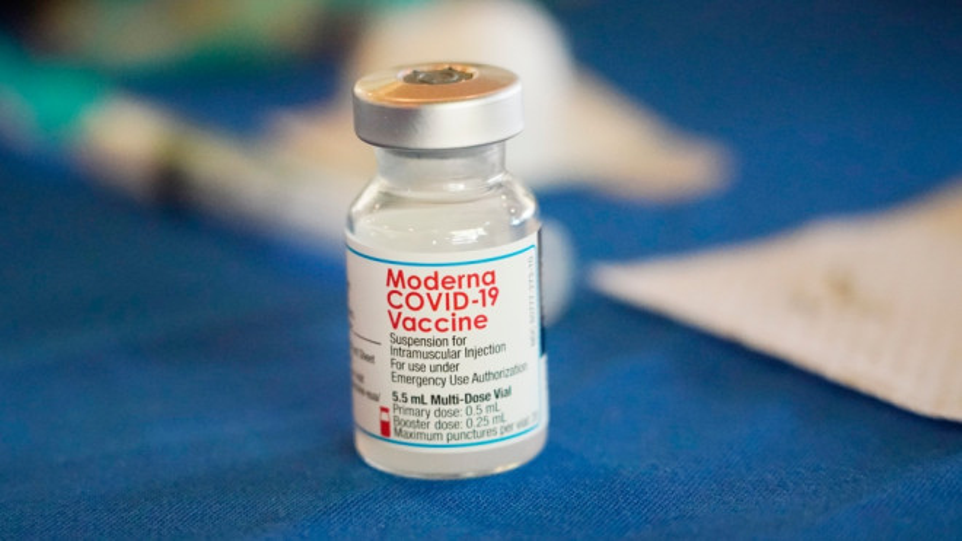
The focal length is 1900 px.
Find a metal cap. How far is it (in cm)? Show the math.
Position in the image: (438, 105)
Edges: (354, 110), (521, 102)
Apparent size = sqrt((521 - 354)^2 + (110 - 102)^2) = 167 px
True size: about 2.0 cm
Distance from the camera = focal length * true size / apparent size = 1900 * 2.0 / 167 = 22.8 cm
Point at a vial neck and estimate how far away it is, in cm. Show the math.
Position in the image: (442, 168)
Edges: (378, 171), (503, 166)
Apparent size = sqrt((503 - 378)^2 + (171 - 166)^2) = 125 px
True size: about 1.6 cm
Distance from the camera = focal length * true size / apparent size = 1900 * 1.6 / 125 = 24.3 cm
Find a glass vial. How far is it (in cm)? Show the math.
Position in the image: (443, 279)
Edges: (435, 66), (452, 477)
Apparent size = sqrt((452 - 435)^2 + (477 - 66)^2) = 411 px
True size: about 5.2 cm
Distance from the camera = focal length * true size / apparent size = 1900 * 5.2 / 411 = 24.0 cm
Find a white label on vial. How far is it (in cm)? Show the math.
Position in the image: (446, 344)
Edges: (394, 251), (497, 444)
Apparent size = sqrt((497 - 394)^2 + (444 - 251)^2) = 219 px
True size: about 2.7 cm
Distance from the camera = focal length * true size / apparent size = 1900 * 2.7 / 219 = 23.4 cm
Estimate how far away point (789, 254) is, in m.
0.311
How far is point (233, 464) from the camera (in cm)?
25.0
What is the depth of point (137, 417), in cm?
26.6
